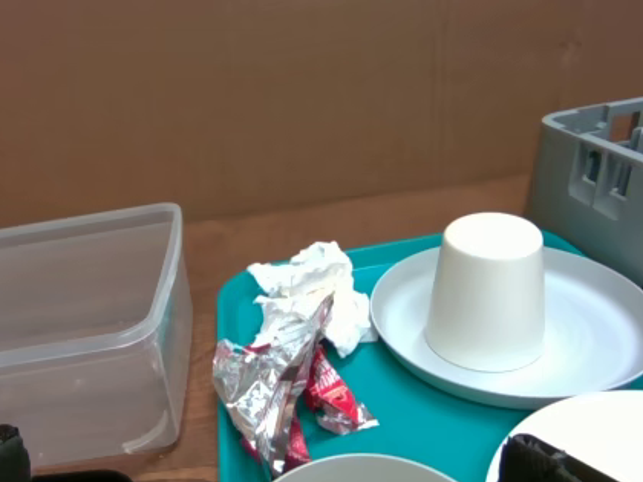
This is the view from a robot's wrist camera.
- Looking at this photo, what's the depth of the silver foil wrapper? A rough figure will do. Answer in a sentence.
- The z-distance from the camera to the silver foil wrapper is 29 centimeters.
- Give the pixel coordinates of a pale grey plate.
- 608,331
